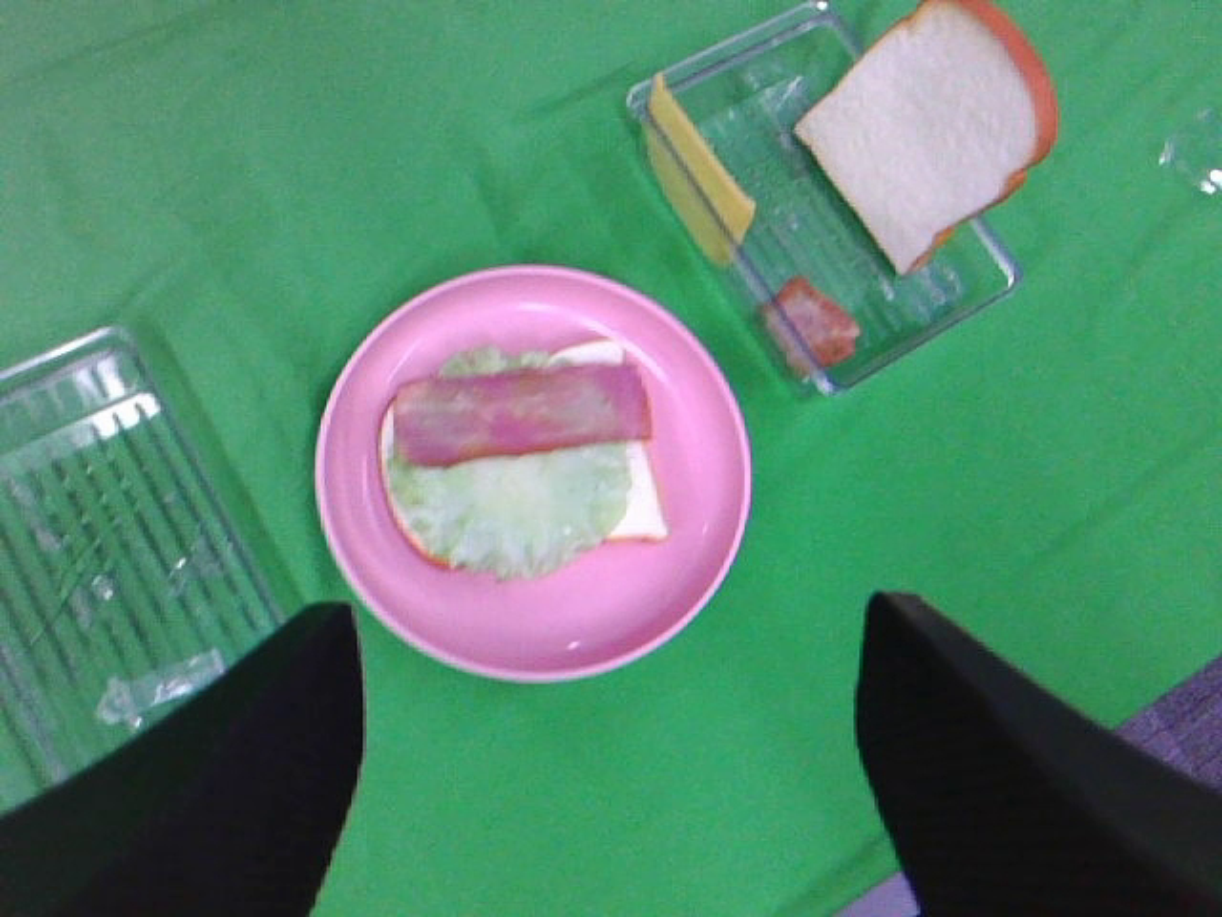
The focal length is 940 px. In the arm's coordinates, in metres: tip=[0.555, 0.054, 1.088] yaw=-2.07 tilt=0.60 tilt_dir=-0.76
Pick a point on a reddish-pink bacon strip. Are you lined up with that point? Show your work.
Reddish-pink bacon strip: at (451, 419)
Where the gripper would land if it went straight down: (464, 631)
Gap right in the image: about -0.012 m
Gap up in the image: about 0.099 m
Image right, in the arm's axes = (cos(yaw), sin(yaw)) = (cos(-2.07), sin(-2.07)) = (-0.479, -0.878)
Image up, in the arm's axes = (-sin(yaw), cos(yaw)) = (0.878, -0.479)
Move = gap right * image right + gap up * image up = -0.012 * (-0.479, -0.878) + 0.099 * (0.878, -0.479) = (0.093, -0.037) m
Goal = tip + move = (0.555, 0.054) + (0.093, -0.037) = (0.648, 0.017) m
Length of the move = sqrt(0.093^2 + (-0.037)^2) = 0.100 m
Lined up (within 0.02 m)? 0.100 >= 0.02, so no
